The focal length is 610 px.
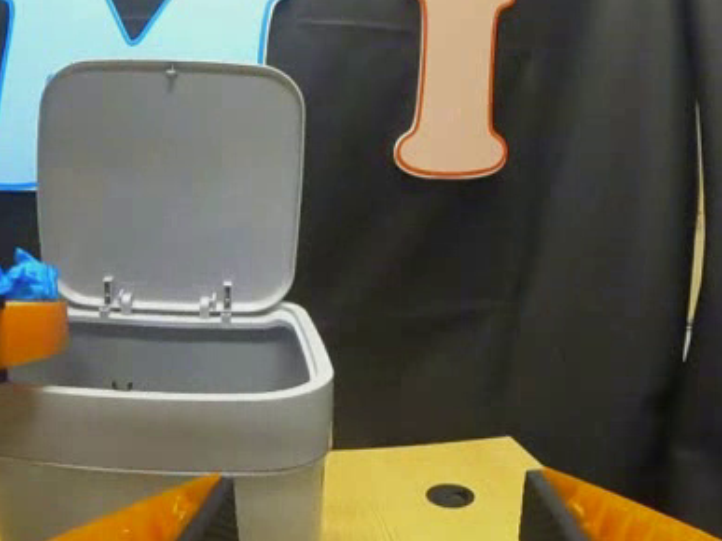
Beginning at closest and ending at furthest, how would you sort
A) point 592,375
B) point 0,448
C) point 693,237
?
point 0,448 → point 693,237 → point 592,375

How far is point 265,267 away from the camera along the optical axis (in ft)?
1.416

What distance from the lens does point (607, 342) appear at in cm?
73.6

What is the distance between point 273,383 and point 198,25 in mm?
419

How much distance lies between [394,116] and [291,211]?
0.281 m

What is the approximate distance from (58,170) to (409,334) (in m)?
0.481

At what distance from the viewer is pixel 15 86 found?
0.525 m

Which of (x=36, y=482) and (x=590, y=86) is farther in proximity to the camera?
(x=590, y=86)

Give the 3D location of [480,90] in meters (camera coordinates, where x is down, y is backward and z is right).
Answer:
(-0.244, -0.668, 0.143)

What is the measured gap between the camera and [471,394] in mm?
784

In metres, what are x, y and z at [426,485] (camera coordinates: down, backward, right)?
(0.285, -0.644, 0.074)

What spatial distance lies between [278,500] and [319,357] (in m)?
0.090

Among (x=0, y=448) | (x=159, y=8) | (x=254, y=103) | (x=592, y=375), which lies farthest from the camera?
(x=592, y=375)

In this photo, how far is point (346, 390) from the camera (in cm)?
72.4

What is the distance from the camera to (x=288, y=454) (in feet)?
0.843

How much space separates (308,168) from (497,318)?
338 millimetres

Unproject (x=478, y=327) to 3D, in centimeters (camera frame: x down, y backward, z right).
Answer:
(8.6, -76.1, 15.3)

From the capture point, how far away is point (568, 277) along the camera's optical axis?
750 mm

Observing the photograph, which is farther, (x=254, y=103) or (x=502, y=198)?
(x=502, y=198)

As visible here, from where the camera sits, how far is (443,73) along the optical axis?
0.647 m

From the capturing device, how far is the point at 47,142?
36.5cm

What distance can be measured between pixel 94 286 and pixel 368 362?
0.394 metres
